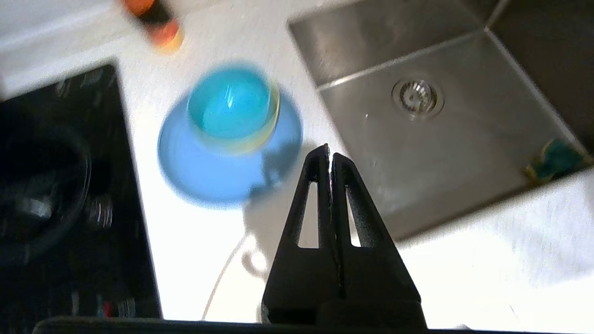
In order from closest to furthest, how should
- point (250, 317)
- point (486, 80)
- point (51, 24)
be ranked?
1. point (250, 317)
2. point (51, 24)
3. point (486, 80)

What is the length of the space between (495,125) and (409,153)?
19.5cm

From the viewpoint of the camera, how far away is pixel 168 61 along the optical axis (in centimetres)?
47.8

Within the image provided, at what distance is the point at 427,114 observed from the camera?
657 millimetres

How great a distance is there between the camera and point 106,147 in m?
0.432

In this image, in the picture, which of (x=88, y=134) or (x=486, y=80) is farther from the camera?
(x=486, y=80)

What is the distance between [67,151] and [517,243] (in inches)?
24.00

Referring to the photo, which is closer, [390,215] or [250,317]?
[250,317]

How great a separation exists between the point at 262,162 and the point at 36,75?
41.8 cm

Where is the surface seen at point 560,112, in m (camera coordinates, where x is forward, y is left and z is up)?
(0.603, -0.537, 0.119)

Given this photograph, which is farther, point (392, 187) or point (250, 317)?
point (392, 187)

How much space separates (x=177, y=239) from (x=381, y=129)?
469mm

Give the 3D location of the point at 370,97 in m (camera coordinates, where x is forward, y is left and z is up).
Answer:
(0.681, -0.166, 0.168)

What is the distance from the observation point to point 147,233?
0.385 metres

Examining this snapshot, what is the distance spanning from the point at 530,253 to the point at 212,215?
0.384 meters

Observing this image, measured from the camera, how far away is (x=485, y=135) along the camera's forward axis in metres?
0.629

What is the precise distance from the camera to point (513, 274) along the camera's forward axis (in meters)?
0.339

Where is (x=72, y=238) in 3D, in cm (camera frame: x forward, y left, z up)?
(38.9, 29.2, -8.7)

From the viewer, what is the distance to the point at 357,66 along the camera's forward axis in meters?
0.672

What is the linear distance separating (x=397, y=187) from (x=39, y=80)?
2.166ft

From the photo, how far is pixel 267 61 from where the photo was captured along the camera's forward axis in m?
0.468

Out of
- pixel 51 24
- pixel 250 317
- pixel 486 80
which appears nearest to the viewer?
pixel 250 317

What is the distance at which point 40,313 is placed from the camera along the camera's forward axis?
0.362m
